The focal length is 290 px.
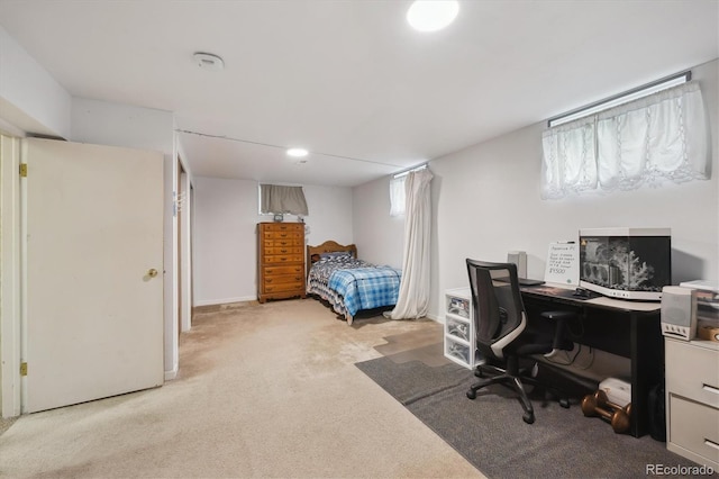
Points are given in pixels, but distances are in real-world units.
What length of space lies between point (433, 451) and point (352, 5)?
93.9 inches

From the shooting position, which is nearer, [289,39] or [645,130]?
[289,39]

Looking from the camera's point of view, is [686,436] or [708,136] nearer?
[686,436]

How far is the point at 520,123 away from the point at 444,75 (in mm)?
1297

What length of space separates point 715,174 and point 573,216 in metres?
0.85

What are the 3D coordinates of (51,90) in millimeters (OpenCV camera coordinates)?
(-2093, -1010, 1969)

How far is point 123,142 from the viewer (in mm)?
2385

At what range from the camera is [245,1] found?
1369 millimetres

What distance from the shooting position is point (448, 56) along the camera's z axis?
1806mm

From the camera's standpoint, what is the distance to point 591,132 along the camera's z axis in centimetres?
244

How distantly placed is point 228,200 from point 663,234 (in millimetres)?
5763

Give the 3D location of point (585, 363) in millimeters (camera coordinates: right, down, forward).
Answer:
(1958, 1074, 2510)

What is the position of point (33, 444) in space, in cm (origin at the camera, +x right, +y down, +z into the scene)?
(-193, 121, 171)

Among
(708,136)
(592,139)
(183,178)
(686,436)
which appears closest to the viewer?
(686,436)

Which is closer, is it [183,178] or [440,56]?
[440,56]

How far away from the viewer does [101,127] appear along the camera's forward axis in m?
2.32

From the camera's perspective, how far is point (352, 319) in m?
4.05

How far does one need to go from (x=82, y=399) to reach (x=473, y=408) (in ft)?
9.41

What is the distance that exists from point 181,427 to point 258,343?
1452mm

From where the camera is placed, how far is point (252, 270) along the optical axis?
18.6ft

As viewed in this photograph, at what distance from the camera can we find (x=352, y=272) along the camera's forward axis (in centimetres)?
442

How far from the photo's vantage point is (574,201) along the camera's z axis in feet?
8.48

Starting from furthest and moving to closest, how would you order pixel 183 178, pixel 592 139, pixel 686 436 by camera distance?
1. pixel 183 178
2. pixel 592 139
3. pixel 686 436
